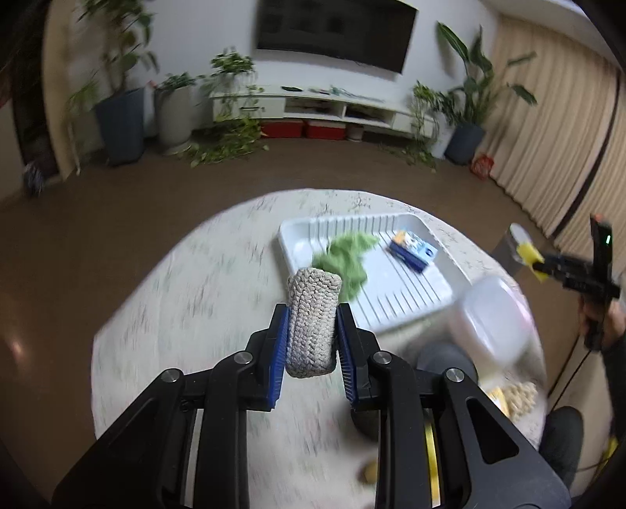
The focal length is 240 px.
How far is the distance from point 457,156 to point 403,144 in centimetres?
64.5

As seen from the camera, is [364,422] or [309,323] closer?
[309,323]

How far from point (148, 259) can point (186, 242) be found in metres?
0.72

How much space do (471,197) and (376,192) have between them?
103.5cm

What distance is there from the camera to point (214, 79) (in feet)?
4.13

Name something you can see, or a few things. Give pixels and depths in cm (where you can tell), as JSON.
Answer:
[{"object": "round table", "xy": [196, 298], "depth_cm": 27.4}, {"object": "grey knitted roll", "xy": [313, 319], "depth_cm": 10.9}, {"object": "white ribbed tray", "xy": [297, 231], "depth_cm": 36.5}, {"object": "crumpled green cloth", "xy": [346, 257]}]

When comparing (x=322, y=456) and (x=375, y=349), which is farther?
(x=322, y=456)

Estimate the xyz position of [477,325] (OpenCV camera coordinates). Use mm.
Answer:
(146, 66, 168)

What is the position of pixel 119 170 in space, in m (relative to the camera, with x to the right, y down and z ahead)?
(-1.387, -0.581, 1.274)

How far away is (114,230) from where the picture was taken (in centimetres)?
91.2

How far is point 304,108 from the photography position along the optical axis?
1753 mm

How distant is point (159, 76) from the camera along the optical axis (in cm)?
112.3

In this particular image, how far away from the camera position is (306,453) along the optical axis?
0.568 feet

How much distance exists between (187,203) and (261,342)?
1.23m

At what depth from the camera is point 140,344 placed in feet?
0.70

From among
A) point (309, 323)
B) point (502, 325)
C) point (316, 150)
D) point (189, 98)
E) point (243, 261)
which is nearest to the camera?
point (309, 323)

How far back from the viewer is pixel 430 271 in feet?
1.22

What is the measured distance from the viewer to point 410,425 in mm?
46
